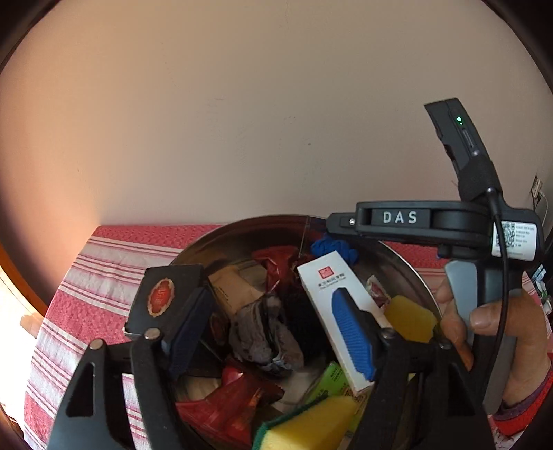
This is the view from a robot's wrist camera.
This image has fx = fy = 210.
Figure out whether the point at 181,357 or the pale wall at 242,121 is nearer the camera.
Answer: The point at 181,357
Figure out whether the point at 178,355 or the point at 383,100 is nearer the camera.
Answer: The point at 178,355
Figure out whether the point at 370,77 or the point at 92,207 is nearer the camera.
Answer: The point at 370,77
I'd like the distance from the camera to the point at 139,147.
Answer: 232 millimetres
does the point at 337,146 sit further than 500 millimetres away from the lens
(Y/N)
Answer: N
